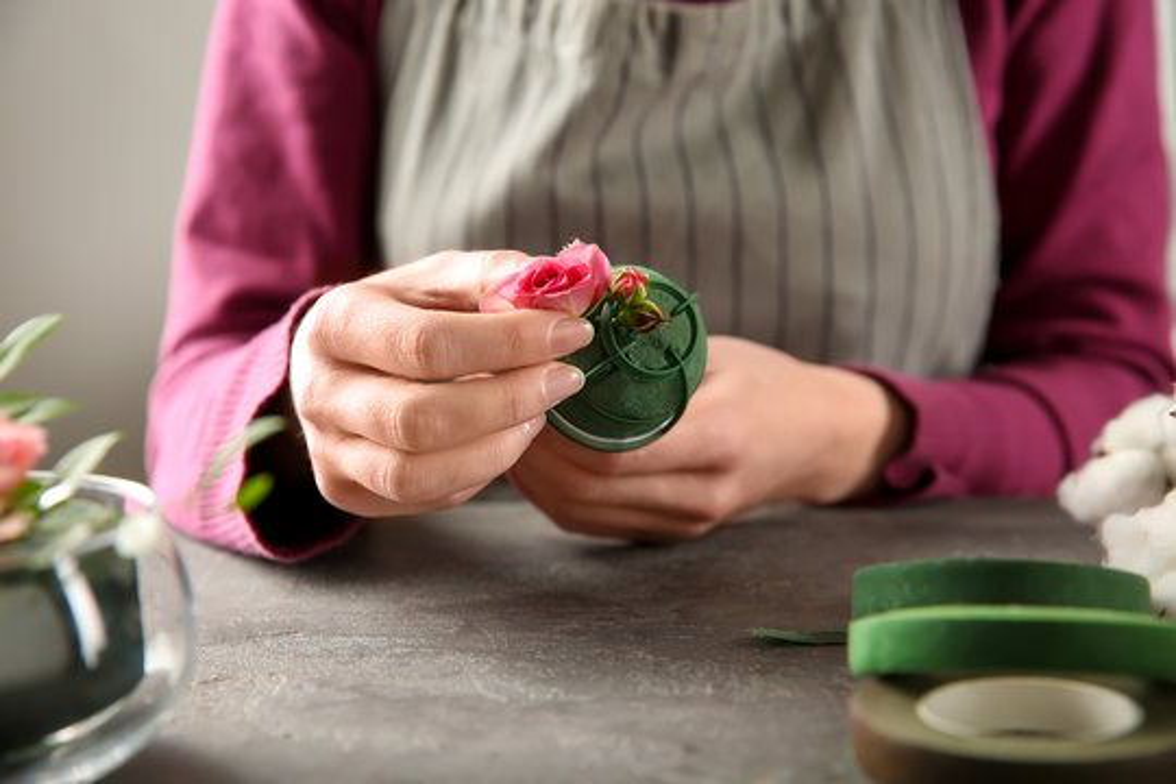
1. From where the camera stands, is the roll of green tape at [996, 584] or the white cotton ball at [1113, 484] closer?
roll of green tape
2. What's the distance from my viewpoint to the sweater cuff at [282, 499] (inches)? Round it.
26
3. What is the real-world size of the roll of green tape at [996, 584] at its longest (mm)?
87
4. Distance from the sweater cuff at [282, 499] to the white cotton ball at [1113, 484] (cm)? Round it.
30
